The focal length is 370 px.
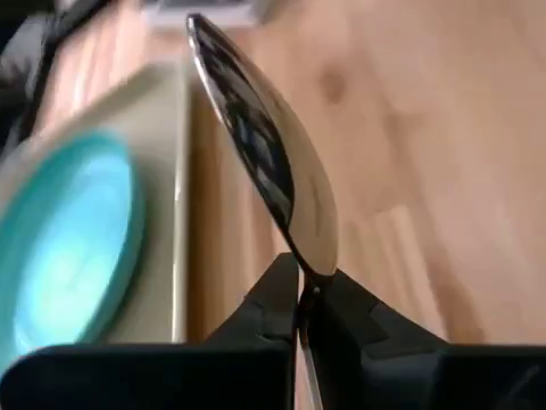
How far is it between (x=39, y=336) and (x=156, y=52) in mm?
344

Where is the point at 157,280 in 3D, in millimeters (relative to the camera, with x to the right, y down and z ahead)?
(-94, 62, 299)

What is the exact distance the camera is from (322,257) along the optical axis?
8.3 centimetres

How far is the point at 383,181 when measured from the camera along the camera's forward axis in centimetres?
22.7

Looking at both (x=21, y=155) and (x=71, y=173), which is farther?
(x=21, y=155)

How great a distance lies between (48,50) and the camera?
66.2 centimetres

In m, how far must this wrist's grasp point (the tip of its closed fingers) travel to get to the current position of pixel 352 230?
0.12

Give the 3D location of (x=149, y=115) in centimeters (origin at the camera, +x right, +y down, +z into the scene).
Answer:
(-13.6, -9.9, 40.8)

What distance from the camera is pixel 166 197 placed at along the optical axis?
33.4 cm

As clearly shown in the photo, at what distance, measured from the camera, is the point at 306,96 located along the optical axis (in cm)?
29.2

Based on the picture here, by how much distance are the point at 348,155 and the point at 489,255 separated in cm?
10.6

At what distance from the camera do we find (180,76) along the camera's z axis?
36.8 cm

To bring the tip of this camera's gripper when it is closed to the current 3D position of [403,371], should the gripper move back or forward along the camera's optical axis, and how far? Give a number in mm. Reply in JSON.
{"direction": "back", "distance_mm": 66}

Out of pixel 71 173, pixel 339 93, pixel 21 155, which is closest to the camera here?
pixel 339 93

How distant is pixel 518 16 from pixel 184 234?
26.7cm

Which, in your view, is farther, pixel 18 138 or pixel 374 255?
pixel 18 138

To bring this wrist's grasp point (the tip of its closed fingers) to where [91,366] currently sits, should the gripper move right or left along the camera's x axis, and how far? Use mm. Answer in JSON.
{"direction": "left", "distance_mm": 28}

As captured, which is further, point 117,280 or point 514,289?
point 117,280

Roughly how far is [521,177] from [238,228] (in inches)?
7.11

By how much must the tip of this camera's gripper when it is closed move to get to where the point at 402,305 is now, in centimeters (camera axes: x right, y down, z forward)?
(5.8, 3.3, 8.4)

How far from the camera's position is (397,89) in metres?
0.25

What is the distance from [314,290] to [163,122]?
0.34 m

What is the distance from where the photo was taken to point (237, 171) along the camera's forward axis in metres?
0.30

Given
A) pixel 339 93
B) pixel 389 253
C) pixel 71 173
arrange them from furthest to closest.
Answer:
pixel 71 173 > pixel 339 93 > pixel 389 253

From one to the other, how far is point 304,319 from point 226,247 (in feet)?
0.62

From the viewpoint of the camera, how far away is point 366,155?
241 mm

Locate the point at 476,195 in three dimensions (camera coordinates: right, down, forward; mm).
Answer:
(109, -5, 195)
